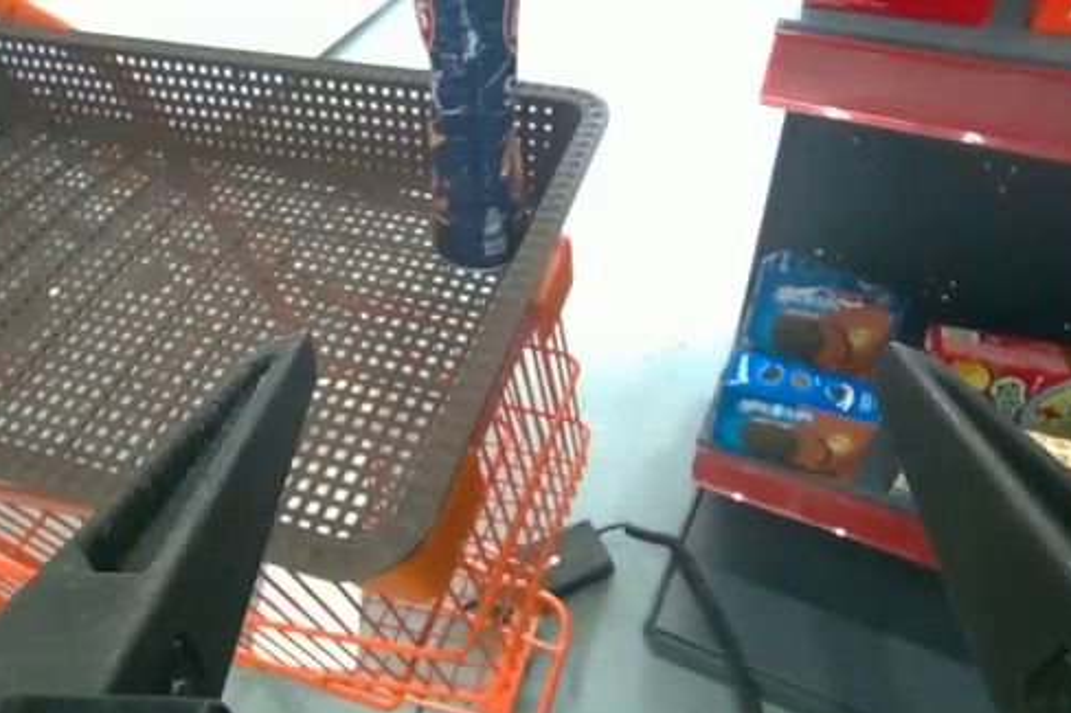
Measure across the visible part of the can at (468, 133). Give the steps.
True size ~ 4.8 cm
Endpoints: (430, 135), (517, 132)
Apparent size = sqrt((517 - 430)**2 + (135 - 132)**2) = 87 px
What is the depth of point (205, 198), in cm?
53.1
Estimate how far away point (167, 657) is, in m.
0.079
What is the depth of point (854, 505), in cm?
67.0
